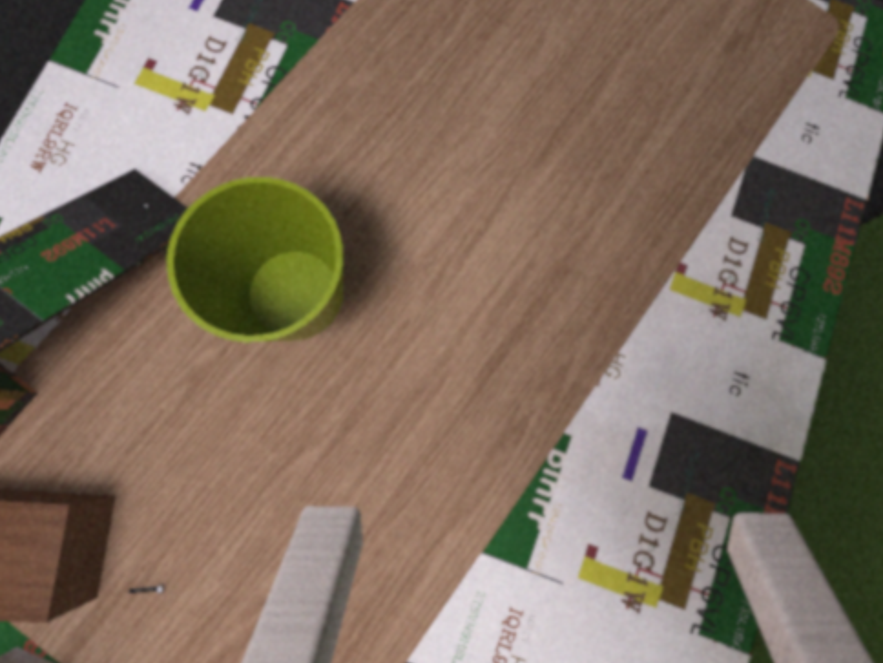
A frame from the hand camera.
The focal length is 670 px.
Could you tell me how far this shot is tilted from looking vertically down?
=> approximately 8°
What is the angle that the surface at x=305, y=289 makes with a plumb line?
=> approximately 90°
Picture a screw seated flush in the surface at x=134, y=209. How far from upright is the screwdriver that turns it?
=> approximately 33°
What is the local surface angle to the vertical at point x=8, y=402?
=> approximately 0°
